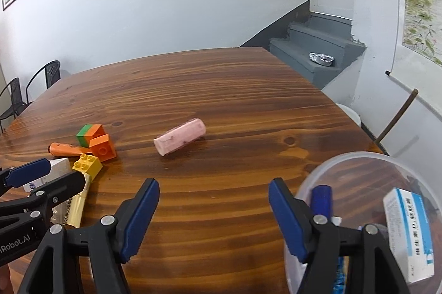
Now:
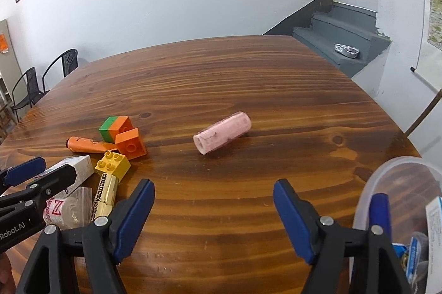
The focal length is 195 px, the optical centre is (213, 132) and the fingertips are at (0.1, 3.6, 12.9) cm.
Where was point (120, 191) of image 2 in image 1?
[93, 188]
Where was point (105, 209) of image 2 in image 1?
[79, 203]
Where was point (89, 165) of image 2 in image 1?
[68, 166]
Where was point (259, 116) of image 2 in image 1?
[218, 122]
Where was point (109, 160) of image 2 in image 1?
[84, 161]
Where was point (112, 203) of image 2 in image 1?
[84, 198]
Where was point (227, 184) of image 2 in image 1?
[181, 180]
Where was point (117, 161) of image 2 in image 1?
[90, 161]
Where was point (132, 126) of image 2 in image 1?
[105, 132]
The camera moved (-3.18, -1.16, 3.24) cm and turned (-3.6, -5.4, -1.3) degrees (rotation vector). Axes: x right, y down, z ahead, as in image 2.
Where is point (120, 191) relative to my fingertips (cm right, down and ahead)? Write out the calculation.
In image 1: (93, 188)
Lens distortion: too large to triangulate
Estimated depth ≈ 19.5 cm
Right of the camera ≈ -10.5 cm
Down from the camera ≈ 6.7 cm
From the fingertips = (right, down, depth) − fingertips = (-10.5, 6.7, 19.5) − (0.1, 3.6, 12.9) = (-10.6, 3.1, 6.6) cm
If I closed now, would that point be between the fingertips? no
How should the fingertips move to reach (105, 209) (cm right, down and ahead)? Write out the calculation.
In image 1: (79, 203)
Lens distortion: too large to triangulate
Estimated depth ≈ 15.7 cm
Right of the camera ≈ -10.4 cm
Down from the camera ≈ 7.5 cm
From the fingertips = (right, down, depth) − fingertips = (-10.4, 7.5, 15.7) − (0.1, 3.6, 12.9) = (-10.5, 3.9, 2.8) cm
If I closed now, would that point be between the fingertips? no
